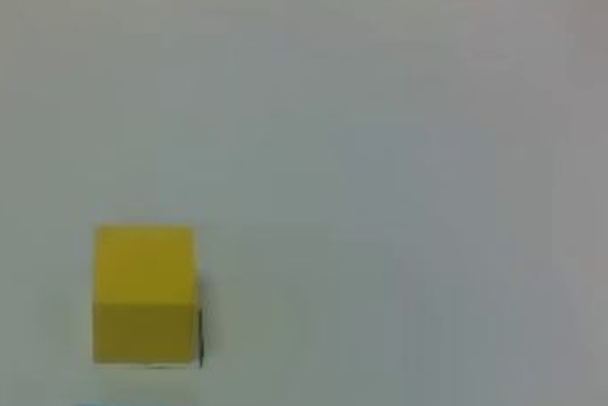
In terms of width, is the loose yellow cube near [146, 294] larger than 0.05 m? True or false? false
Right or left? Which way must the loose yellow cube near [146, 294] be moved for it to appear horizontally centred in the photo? right
